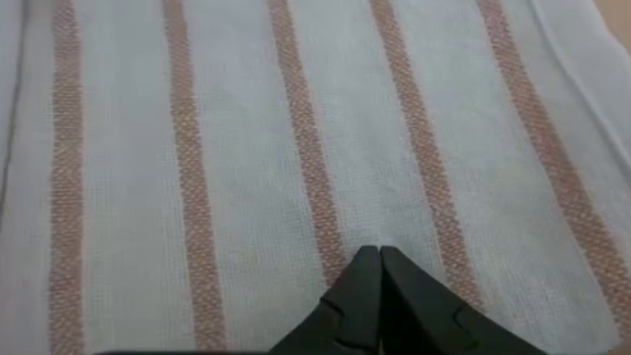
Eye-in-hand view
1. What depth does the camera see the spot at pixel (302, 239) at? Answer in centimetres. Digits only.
11.0
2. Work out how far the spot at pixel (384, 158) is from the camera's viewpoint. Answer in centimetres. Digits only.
11.7
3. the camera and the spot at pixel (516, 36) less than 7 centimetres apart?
nope
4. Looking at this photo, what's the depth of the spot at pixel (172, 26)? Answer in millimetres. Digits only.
135
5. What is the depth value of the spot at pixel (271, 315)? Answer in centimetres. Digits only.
10.3
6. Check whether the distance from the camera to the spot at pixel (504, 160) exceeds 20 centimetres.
nope
